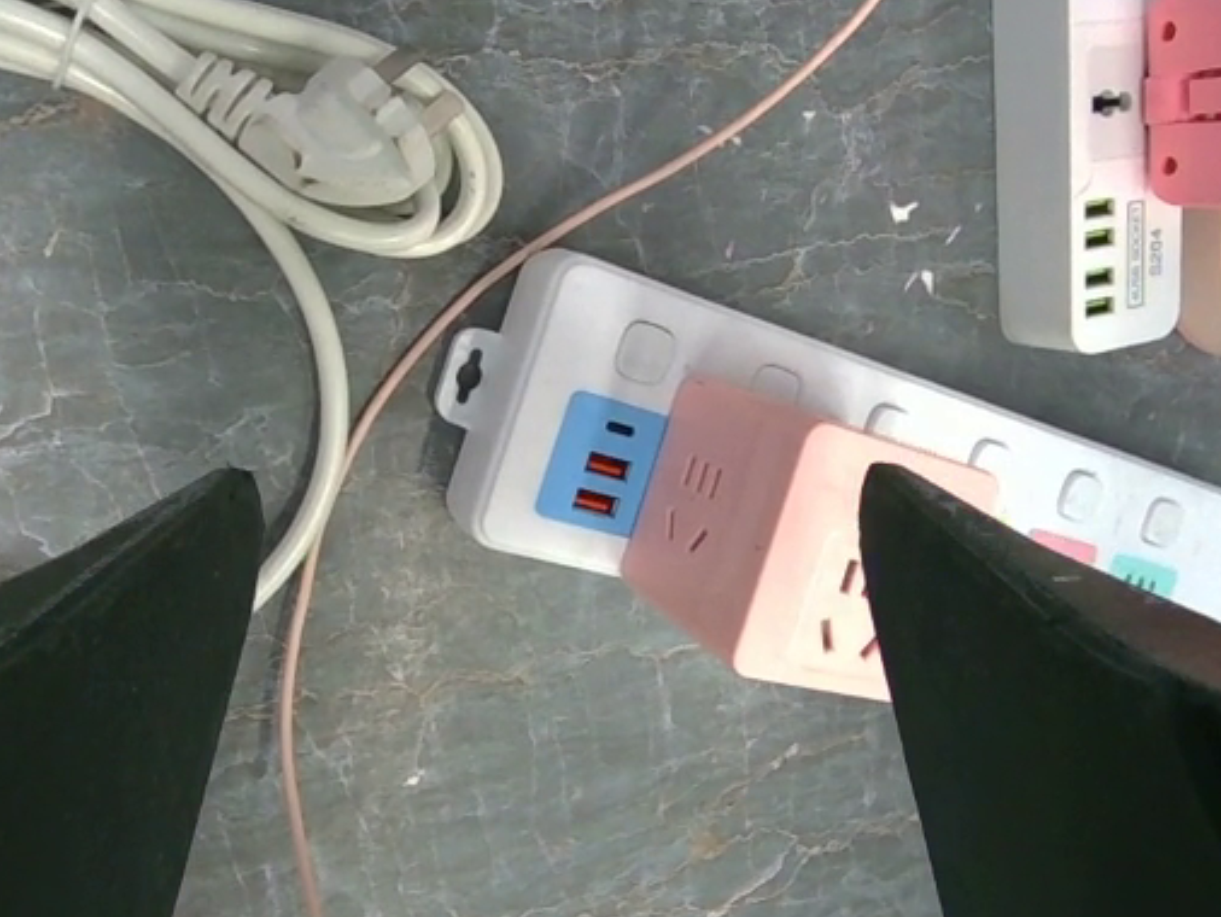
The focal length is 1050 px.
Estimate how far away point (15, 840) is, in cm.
8.2
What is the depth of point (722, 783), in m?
0.340
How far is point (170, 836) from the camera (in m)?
0.115
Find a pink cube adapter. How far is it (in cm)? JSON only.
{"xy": [761, 553], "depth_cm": 22.7}
